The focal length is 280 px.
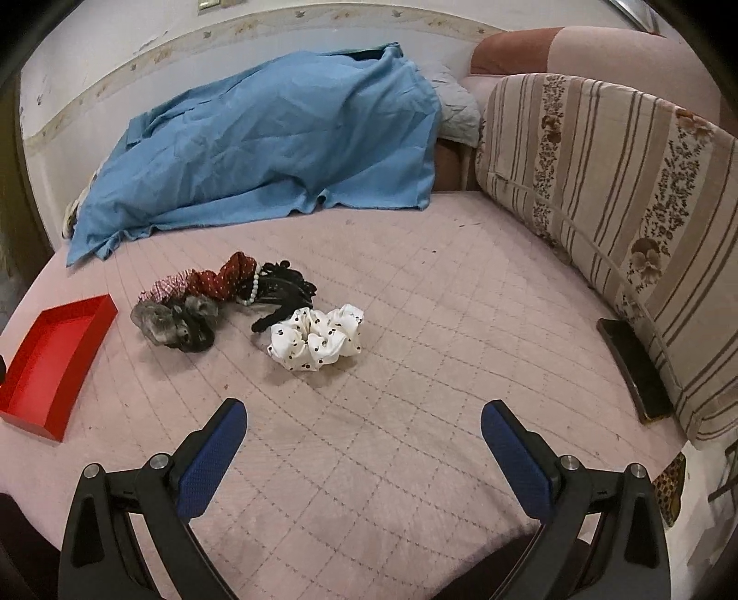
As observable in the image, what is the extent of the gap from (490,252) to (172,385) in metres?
0.470

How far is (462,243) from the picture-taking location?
1.398 feet

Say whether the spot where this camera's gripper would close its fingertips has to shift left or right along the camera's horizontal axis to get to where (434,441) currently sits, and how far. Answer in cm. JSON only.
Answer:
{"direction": "right", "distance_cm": 5.4}

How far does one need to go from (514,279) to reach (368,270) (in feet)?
0.679

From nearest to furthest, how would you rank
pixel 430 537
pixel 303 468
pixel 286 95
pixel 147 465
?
pixel 147 465, pixel 430 537, pixel 303 468, pixel 286 95

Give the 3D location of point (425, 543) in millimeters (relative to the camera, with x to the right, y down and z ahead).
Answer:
(42, 155, 147)

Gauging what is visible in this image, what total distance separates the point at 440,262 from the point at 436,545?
0.341 meters

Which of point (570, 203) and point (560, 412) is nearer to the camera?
point (560, 412)

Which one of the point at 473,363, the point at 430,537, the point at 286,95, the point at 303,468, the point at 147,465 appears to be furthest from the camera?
the point at 286,95

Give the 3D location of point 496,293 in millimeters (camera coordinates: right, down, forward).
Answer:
(171, -32, 336)

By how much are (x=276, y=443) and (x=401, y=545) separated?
124mm

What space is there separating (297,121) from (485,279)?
1.518ft

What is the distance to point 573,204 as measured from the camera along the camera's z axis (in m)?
0.335

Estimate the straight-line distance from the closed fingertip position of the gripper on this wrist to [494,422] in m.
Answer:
0.059

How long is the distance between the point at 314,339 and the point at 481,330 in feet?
0.577

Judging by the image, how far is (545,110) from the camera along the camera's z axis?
1.033ft

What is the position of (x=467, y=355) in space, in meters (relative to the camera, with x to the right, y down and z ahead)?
(0.101, 0.036, 0.265)

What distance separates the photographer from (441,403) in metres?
0.228

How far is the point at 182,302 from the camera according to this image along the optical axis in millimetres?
268

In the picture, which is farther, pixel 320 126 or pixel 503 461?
pixel 320 126

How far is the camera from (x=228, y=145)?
45.8cm

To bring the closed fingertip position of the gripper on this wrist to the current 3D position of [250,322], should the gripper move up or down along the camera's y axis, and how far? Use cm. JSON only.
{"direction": "up", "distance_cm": 3.1}

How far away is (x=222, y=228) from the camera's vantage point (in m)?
0.491

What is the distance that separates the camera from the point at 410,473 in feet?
0.611

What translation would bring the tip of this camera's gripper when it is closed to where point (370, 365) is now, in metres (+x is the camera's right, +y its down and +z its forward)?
(0.005, 0.008, 0.133)

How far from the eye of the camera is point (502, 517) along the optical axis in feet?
0.502
